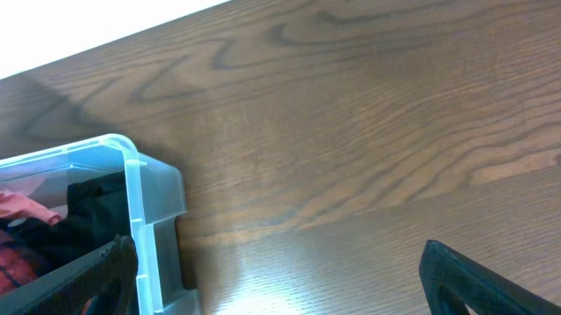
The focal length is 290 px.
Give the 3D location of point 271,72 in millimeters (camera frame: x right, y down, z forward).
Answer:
(-12, -120, 404)

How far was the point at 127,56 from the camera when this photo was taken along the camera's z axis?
44.1 centimetres

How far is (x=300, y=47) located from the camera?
1.324 feet

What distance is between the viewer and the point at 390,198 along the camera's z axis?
0.362 m

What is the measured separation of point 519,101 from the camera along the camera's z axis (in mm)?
355

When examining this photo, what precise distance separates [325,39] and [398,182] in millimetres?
218

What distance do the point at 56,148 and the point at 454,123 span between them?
45.2 cm

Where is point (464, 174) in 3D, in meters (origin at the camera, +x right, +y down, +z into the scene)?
(0.227, 0.021, 0.353)

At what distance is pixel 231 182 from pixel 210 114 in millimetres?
102

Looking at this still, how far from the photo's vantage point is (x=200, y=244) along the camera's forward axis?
38.8cm

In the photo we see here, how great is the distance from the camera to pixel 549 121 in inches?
13.69

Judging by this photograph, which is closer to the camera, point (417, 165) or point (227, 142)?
point (417, 165)

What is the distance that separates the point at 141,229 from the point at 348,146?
0.850 ft

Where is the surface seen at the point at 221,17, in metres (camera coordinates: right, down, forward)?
(-0.088, -0.210, 0.426)

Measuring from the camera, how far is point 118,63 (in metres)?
0.441

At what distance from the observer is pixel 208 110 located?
1.347ft

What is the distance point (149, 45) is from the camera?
43.7cm

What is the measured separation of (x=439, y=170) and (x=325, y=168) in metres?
0.141

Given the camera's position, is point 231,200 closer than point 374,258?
No

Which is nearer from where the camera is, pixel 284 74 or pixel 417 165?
pixel 417 165

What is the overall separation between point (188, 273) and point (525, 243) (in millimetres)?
417
